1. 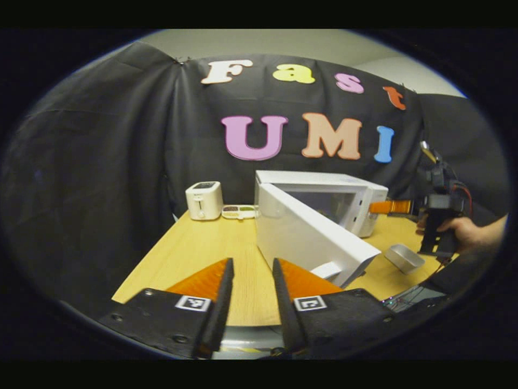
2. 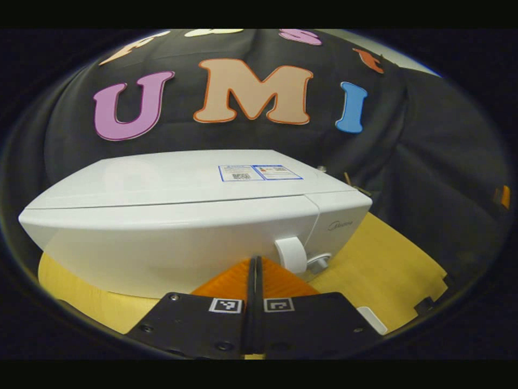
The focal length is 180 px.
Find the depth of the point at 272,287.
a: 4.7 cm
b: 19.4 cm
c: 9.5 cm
c
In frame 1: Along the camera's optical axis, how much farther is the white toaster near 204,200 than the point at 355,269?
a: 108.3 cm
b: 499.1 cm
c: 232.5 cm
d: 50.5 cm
d
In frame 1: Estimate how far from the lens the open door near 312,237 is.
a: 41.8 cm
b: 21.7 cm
b
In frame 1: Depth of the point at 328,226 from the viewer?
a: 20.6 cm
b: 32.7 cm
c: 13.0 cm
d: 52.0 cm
a
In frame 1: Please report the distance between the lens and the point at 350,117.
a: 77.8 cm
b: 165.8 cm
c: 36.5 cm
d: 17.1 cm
a
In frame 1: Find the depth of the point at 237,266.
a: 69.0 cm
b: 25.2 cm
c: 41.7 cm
c
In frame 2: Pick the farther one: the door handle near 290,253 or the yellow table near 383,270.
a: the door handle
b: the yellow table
b
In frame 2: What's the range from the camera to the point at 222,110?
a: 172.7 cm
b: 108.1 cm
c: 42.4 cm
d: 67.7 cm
c
